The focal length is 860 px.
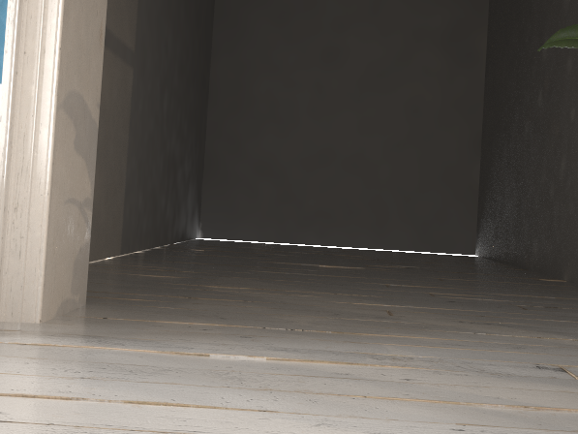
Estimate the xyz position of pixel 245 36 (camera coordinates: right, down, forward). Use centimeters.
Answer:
(-42, -174, 820)

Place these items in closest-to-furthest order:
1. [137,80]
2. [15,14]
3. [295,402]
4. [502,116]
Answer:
1. [295,402]
2. [15,14]
3. [137,80]
4. [502,116]

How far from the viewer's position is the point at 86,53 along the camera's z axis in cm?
241

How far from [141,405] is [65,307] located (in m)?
1.08

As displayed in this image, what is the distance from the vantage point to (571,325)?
284 cm

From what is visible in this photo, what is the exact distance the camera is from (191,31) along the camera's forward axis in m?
6.92

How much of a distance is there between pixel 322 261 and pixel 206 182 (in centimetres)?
281

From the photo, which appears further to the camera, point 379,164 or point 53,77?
point 379,164

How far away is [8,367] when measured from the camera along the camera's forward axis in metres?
1.61

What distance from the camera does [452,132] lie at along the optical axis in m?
8.13

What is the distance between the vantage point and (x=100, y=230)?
14.6ft

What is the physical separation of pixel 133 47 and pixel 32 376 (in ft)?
11.9

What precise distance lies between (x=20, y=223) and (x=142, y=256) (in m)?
2.88

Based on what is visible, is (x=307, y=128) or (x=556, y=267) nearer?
(x=556, y=267)

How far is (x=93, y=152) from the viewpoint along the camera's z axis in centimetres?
256

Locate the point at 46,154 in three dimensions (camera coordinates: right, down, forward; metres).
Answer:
(-0.61, -0.16, 2.18)

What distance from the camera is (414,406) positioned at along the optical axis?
1.49m

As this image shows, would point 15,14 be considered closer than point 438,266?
Yes

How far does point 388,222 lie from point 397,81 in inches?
53.1

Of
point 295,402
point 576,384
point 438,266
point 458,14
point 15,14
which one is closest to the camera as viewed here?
point 295,402

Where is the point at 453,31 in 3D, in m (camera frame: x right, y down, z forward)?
(1.58, -1.78, 8.13)

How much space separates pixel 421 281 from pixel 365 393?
2.87m

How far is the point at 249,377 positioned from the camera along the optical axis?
5.41ft
